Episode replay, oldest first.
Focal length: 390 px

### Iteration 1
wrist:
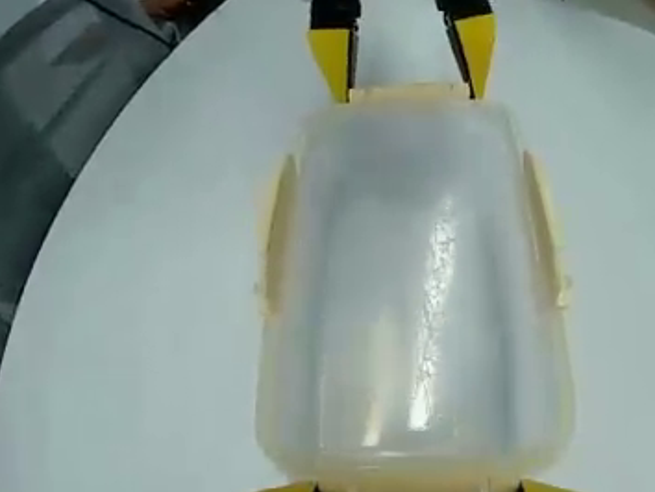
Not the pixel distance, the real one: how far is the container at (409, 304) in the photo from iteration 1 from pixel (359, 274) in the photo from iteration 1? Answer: Looks like 3.2 cm.

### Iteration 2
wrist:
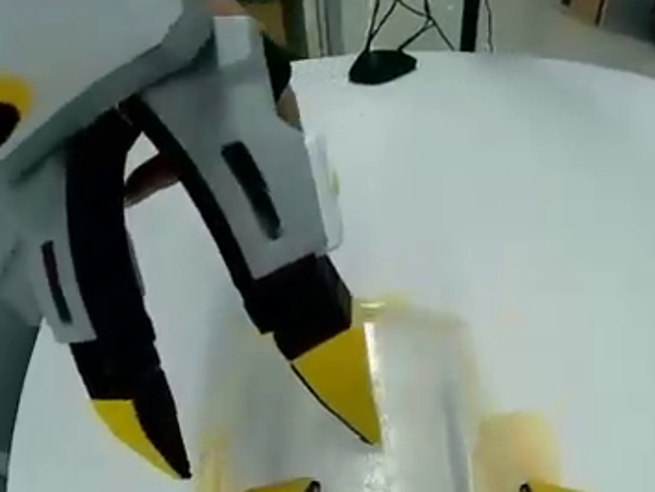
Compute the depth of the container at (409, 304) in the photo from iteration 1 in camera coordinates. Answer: 19.4 cm, roughly.

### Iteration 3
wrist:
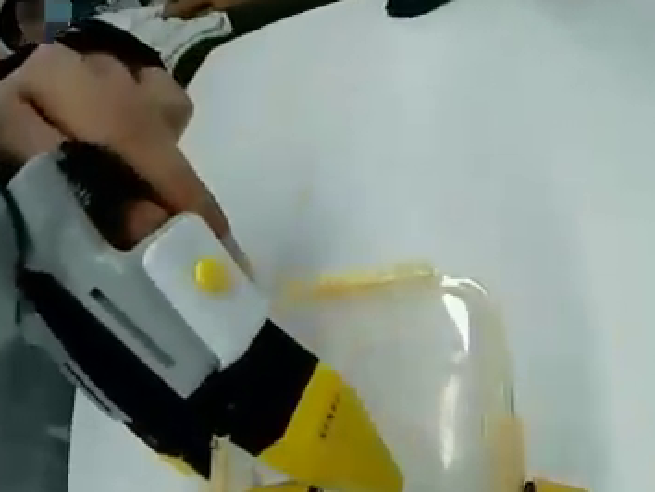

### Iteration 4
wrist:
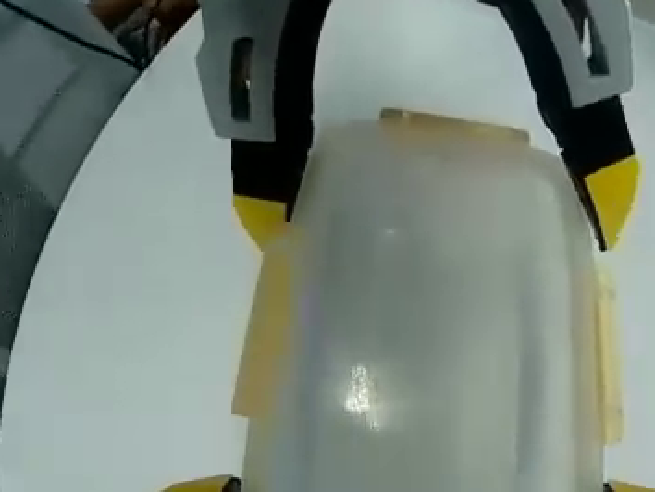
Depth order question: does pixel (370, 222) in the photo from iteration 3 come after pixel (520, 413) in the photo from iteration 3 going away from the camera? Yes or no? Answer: yes
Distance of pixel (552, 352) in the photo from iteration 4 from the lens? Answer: The depth is 14.7 cm.

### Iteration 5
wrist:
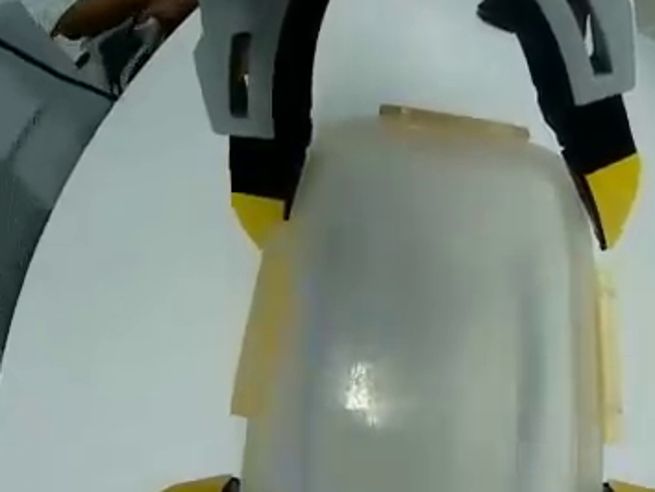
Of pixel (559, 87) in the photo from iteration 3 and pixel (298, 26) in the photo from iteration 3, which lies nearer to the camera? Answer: Pixel (559, 87) in the photo from iteration 3 is closer.
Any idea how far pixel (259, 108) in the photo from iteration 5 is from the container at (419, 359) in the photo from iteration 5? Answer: Around 11.8 cm.
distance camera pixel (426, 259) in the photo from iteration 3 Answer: It's about 23.1 cm away.
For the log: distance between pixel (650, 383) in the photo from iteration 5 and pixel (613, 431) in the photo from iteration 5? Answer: The distance is about 3.9 cm.
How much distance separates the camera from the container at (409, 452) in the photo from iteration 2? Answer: I'd say 19.0 cm.
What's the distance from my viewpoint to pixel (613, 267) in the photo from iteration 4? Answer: It's about 18.6 cm away.
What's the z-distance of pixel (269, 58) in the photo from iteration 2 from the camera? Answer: Looks like 9.1 cm.
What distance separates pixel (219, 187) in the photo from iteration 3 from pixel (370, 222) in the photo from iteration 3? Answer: Roughly 16.7 cm.
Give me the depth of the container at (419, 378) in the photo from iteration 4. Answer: I'd say 15.0 cm.
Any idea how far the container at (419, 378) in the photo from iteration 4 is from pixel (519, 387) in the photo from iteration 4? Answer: roughly 4.4 cm
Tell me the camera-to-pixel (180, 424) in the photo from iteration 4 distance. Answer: Its depth is about 17.3 cm.
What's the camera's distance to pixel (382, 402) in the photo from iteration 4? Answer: It's about 14.7 cm away.
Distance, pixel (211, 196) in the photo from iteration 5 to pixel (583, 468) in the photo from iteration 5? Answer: Around 25.0 cm, point to point.
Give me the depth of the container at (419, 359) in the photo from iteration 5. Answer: It's roughly 15.9 cm from the lens.
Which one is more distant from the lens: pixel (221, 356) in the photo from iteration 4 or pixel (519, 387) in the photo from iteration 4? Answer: Pixel (221, 356) in the photo from iteration 4, I'd say.
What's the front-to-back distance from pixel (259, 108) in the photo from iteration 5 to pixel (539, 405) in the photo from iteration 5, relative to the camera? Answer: The gap is 2.7 cm.
